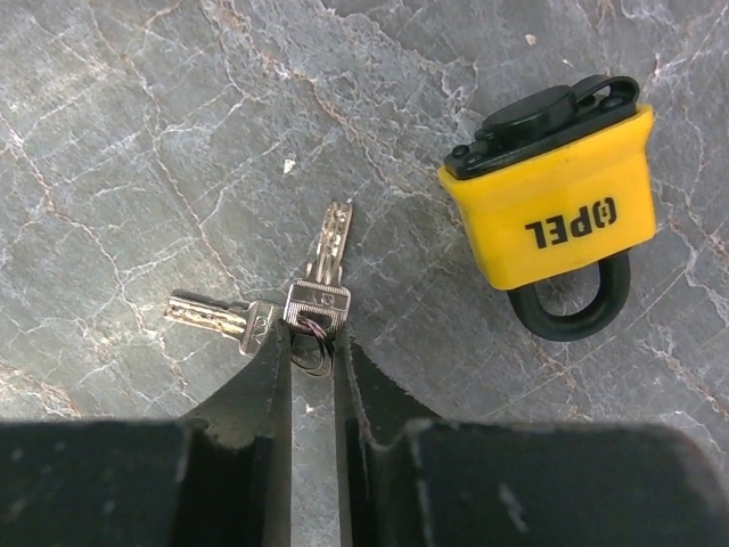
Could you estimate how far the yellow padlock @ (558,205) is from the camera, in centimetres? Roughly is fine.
12

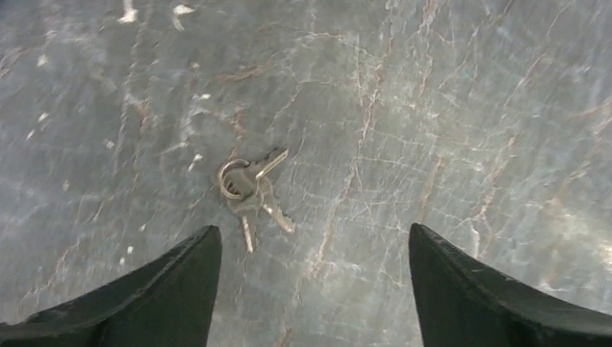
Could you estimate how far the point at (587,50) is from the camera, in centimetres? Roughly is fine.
24

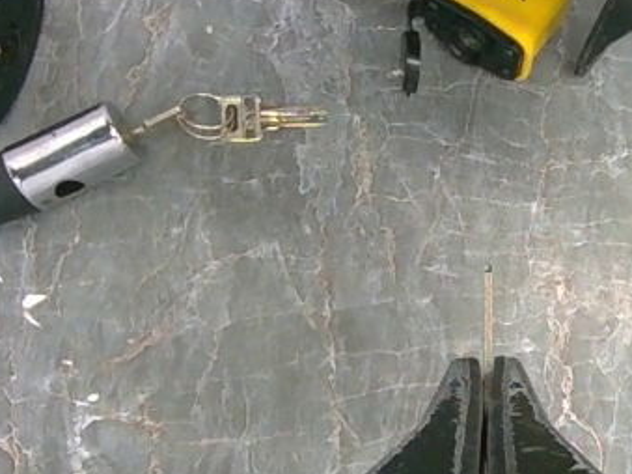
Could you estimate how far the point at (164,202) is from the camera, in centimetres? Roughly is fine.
32

